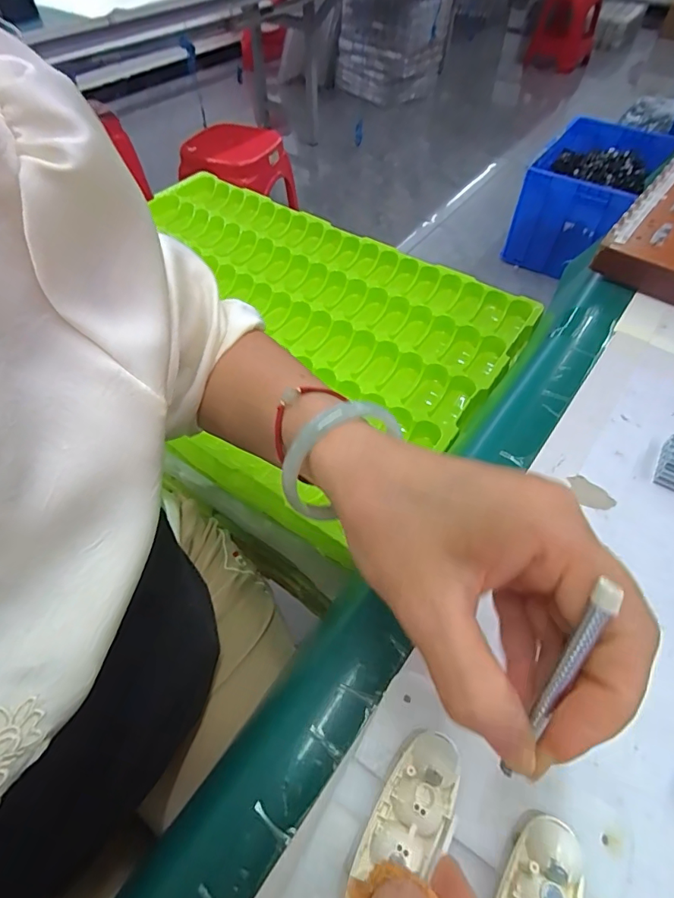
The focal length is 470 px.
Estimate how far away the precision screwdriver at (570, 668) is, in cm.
13.7
